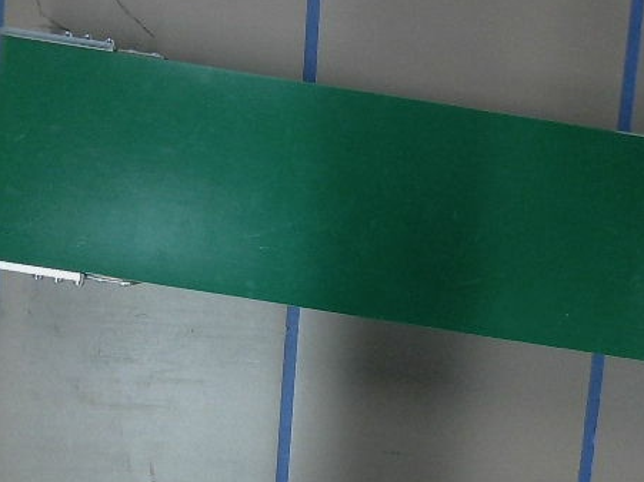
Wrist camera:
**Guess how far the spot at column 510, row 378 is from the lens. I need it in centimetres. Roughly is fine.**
The spot at column 510, row 378 sits about 52 centimetres away.

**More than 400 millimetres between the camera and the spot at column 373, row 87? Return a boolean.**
True

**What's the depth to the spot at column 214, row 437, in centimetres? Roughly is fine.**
Estimated at 52 centimetres.

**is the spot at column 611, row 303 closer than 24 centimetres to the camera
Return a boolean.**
False

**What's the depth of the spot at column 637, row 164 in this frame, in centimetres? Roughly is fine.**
Looks like 46 centimetres.

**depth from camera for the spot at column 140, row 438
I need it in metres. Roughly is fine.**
Its depth is about 0.52 metres.

